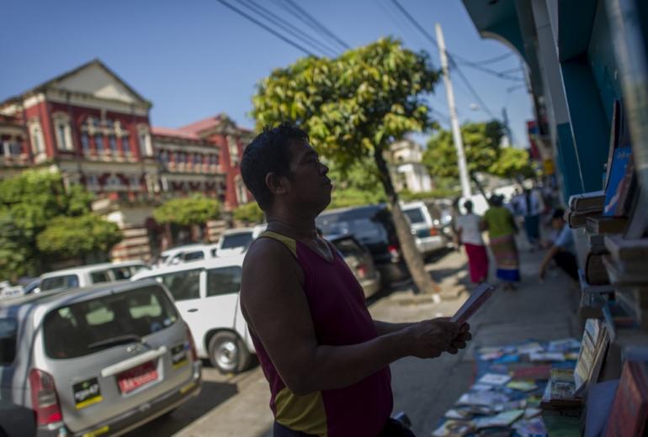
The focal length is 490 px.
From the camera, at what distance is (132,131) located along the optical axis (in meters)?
38.2

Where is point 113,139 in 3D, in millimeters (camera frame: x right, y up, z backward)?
(-15849, 5916, -36875)

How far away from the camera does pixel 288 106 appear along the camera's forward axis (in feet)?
27.3

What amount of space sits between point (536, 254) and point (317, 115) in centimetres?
785

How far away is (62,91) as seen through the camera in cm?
3297

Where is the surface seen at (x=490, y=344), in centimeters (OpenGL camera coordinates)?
(197, -150, -581)

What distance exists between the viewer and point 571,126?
2576mm

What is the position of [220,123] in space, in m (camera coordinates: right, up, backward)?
(-9.89, 9.08, -47.03)

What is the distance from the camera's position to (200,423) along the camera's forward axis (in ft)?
17.2

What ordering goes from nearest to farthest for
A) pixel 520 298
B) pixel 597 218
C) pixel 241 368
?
pixel 597 218 → pixel 241 368 → pixel 520 298

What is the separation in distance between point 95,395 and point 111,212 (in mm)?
31236

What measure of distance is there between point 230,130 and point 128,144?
1210 centimetres

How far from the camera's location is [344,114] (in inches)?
322

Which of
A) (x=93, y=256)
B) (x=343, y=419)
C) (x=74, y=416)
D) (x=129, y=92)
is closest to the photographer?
(x=343, y=419)

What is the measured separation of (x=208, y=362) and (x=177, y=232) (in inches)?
1261

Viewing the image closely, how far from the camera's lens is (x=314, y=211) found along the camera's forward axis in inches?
72.2

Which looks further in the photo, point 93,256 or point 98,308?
point 93,256

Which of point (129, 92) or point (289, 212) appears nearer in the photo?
point (289, 212)

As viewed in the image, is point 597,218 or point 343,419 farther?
point 343,419

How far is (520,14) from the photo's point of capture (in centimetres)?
471

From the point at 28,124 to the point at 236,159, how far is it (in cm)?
2010

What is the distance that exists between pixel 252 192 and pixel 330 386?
2.60 feet

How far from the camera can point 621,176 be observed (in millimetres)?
1260
